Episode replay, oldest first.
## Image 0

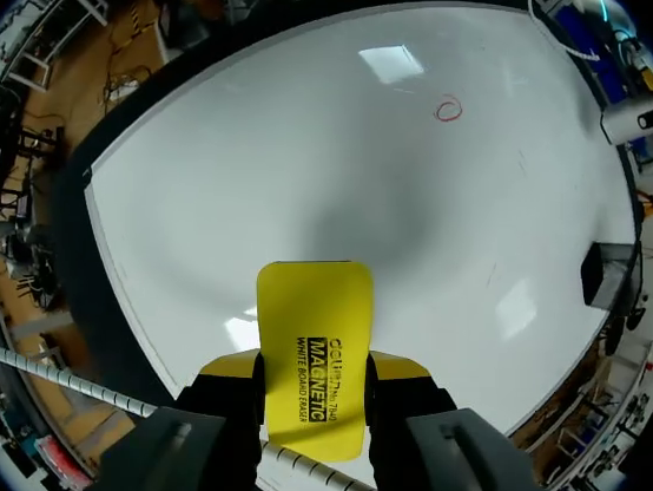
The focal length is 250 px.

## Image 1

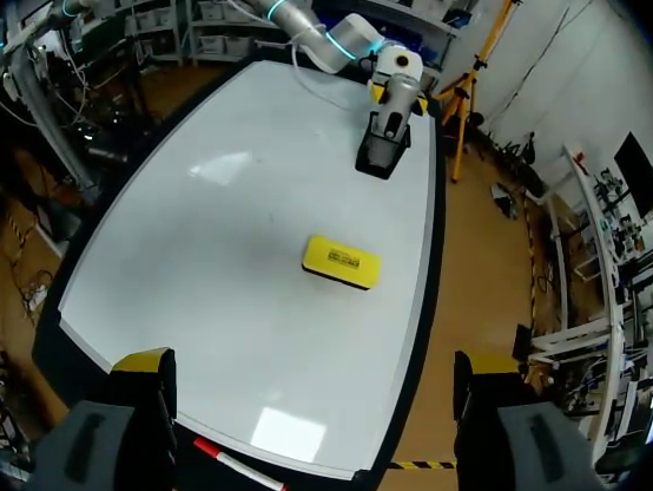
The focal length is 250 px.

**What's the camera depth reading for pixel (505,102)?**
About 1645 mm

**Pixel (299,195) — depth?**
About 418 mm

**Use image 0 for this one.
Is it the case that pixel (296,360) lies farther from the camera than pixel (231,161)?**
No

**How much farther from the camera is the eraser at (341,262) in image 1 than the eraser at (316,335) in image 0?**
259 mm

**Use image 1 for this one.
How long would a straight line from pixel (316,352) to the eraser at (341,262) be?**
About 130 mm

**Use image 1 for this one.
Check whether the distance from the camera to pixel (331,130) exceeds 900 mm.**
No

